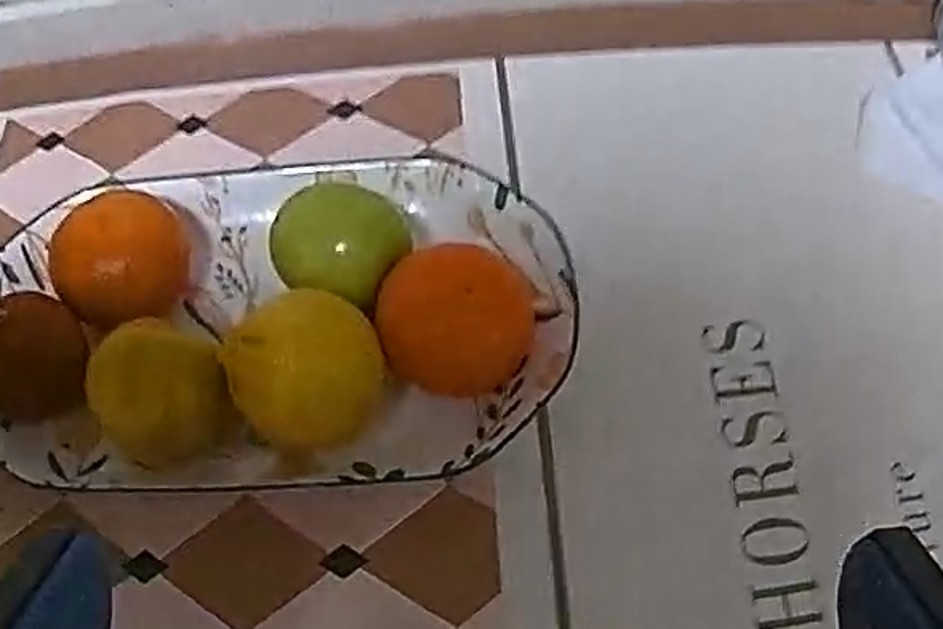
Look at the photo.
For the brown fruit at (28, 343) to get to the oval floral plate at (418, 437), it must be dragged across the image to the right.
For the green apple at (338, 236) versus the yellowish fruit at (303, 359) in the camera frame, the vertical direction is up.
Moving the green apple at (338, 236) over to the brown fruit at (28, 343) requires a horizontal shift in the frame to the left.
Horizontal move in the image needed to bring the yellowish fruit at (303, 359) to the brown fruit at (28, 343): left.
